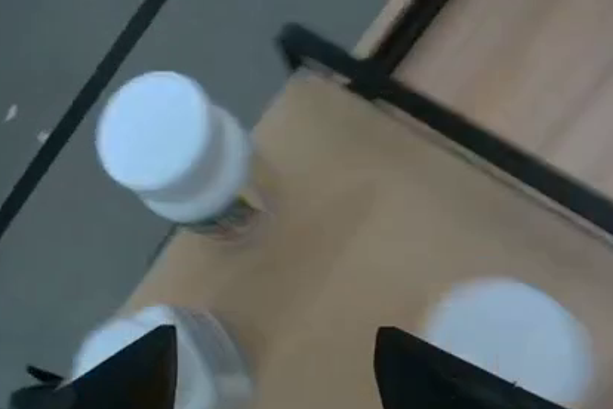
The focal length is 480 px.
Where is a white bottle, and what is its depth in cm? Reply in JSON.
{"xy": [173, 144], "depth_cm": 16.3}
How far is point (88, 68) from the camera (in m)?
1.520
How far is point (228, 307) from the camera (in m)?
0.245
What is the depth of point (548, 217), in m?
0.207
